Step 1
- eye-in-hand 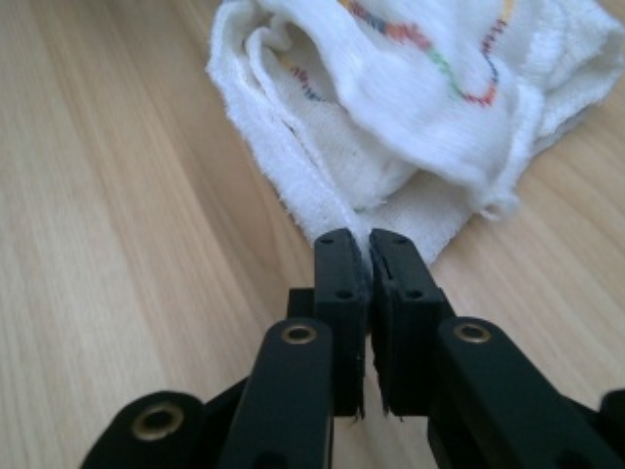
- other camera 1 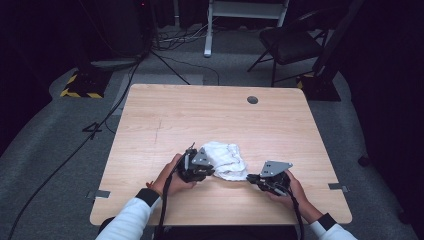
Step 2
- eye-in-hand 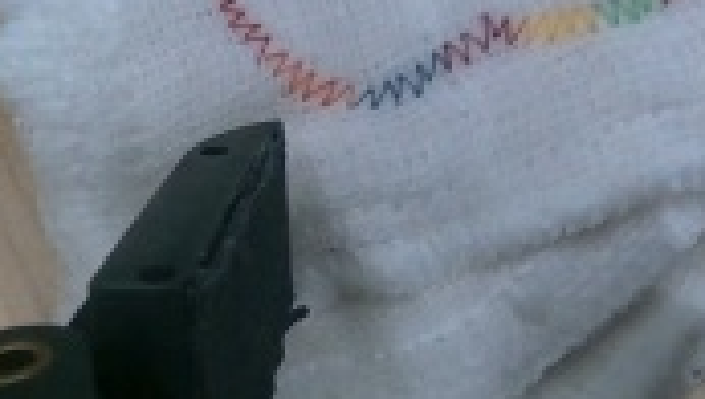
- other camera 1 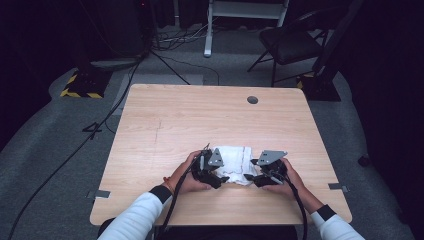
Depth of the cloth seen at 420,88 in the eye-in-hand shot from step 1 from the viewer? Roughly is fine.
approx. 0.10 meters
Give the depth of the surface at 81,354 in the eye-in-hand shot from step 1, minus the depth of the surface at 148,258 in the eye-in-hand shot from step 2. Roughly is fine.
0.05 meters
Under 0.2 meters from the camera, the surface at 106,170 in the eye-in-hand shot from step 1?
yep
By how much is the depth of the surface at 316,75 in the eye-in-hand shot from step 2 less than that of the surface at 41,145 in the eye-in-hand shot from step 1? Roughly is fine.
0.03 meters
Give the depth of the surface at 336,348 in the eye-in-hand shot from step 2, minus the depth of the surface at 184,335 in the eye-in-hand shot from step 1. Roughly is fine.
-0.02 meters
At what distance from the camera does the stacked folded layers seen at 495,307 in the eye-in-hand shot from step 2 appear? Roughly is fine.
approx. 0.11 meters
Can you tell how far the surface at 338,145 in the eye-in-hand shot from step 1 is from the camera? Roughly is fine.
approx. 0.11 meters
